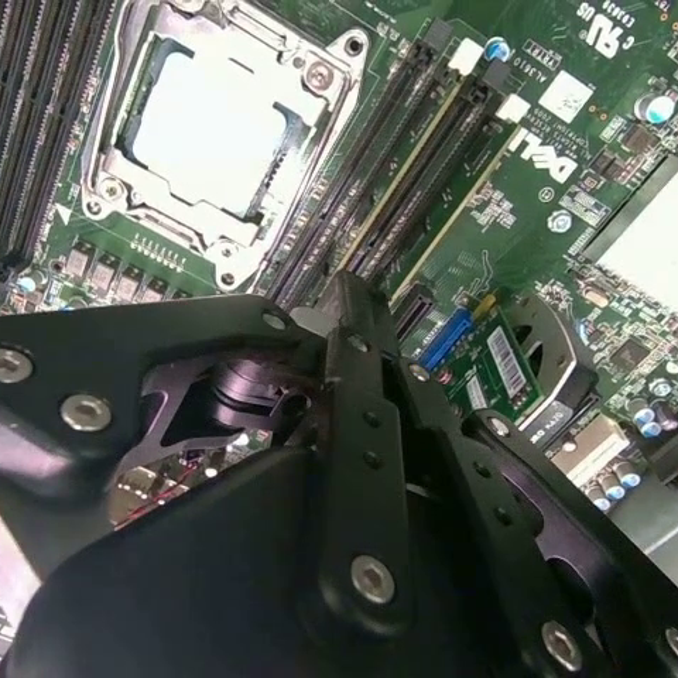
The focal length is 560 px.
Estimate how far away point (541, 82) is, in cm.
17.7
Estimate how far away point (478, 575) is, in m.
0.077
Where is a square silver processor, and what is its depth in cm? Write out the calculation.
Pixel: (222, 112)
Edges: (98, 107), (317, 166)
Apparent span = sqrt((317 - 98)^2 + (166 - 107)^2) = 227 px
Actual span: about 7.6 cm
Depth = focal length * actual span / apparent span = 560 * 7.6 / 227 = 18.7 cm
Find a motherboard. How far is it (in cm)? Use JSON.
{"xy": [541, 173], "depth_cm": 19.1}
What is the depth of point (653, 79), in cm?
17.4
